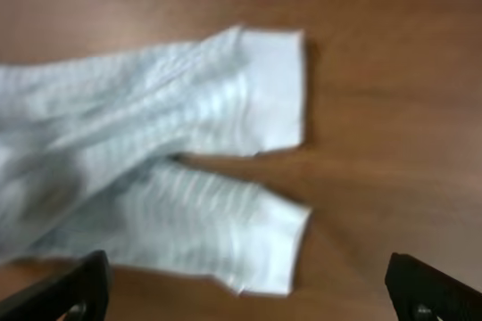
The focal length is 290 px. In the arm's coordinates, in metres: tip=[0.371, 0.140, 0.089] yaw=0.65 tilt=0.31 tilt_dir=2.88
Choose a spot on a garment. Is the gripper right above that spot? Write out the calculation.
Garment: pixel (86, 121)
Going straight down, the gripper lands at: (285, 185)
Offset right in the picture ≈ -0.150 m
Offset up in the picture ≈ 0.040 m
Picture right, in the arm's axes = (cos(yaw), sin(yaw)) = (cos(0.65), sin(0.65)) = (0.796, 0.605)
Picture up, in the arm's axes = (-sin(yaw), cos(yaw)) = (-0.605, 0.796)
Move = offset right * picture right + offset up * picture up = -0.150 * (0.796, 0.605) + 0.040 * (-0.605, 0.796) = (-0.144, -0.059) m
New position = tip + move = (0.371, 0.140) + (-0.144, -0.059) = (0.227, 0.081) m
Length of the move = sqrt((-0.144)^2 + (-0.059)^2) = 0.156 m
Lined up (within 0.02 m)? 0.156 >= 0.02, so no
